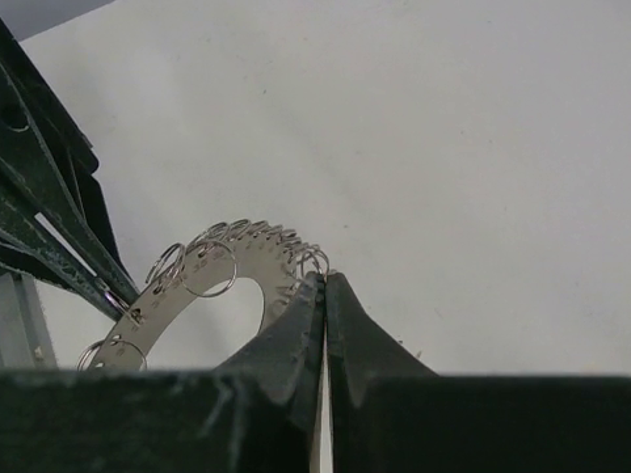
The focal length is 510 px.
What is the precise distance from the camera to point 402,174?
0.453m

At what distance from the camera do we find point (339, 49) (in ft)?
1.831

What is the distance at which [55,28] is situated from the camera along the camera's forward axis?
26.20 inches

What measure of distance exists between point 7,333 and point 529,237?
0.437 m

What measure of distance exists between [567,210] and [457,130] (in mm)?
124

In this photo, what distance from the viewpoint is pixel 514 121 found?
465mm

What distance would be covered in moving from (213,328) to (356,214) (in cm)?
15.0

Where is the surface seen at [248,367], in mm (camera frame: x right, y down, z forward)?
(-11, 21, 82)

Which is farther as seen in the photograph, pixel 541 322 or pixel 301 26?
pixel 301 26

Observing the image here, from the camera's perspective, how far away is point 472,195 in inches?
16.91

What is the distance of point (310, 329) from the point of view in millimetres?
101

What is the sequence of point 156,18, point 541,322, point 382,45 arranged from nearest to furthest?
point 541,322 < point 382,45 < point 156,18

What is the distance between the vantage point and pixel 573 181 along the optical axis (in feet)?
1.384

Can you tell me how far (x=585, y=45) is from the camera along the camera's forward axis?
504 mm

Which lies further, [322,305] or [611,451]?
[322,305]

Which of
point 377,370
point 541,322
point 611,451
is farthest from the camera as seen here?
point 541,322

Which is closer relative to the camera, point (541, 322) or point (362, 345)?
point (362, 345)

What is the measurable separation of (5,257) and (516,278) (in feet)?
1.081

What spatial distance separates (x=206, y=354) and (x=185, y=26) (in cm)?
42.5

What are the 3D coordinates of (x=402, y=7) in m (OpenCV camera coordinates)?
(0.101, -0.267, 0.582)

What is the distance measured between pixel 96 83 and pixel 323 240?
1.162 ft

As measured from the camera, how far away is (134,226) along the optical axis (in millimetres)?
468

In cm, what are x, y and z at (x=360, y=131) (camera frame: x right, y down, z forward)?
(4.3, -10.1, 48.8)
